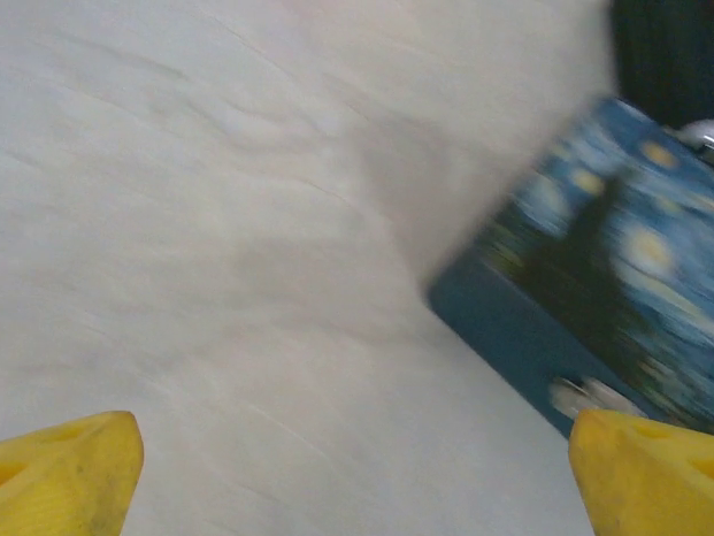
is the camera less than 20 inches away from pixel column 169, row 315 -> Yes
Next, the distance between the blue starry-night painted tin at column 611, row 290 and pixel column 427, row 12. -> Roughly 9.9 inches
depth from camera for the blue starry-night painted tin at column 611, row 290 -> Roughly 7.3 inches
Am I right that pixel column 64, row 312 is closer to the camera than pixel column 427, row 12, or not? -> Yes
